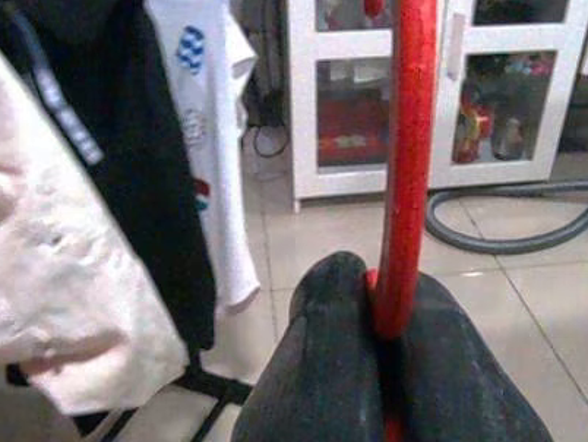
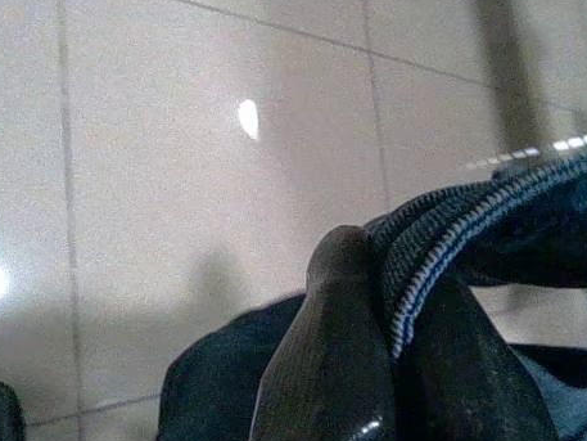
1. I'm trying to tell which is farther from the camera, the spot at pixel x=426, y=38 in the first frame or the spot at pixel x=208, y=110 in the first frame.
The spot at pixel x=208, y=110 in the first frame
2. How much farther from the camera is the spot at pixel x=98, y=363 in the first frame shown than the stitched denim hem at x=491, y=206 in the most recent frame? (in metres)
0.463 m
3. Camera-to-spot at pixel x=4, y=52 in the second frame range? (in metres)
0.649 m
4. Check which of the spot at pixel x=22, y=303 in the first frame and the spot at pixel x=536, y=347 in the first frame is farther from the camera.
The spot at pixel x=536, y=347 in the first frame
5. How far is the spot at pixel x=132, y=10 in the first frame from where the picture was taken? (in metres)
0.473 m
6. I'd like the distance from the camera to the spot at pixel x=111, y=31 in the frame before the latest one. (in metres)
0.480 m
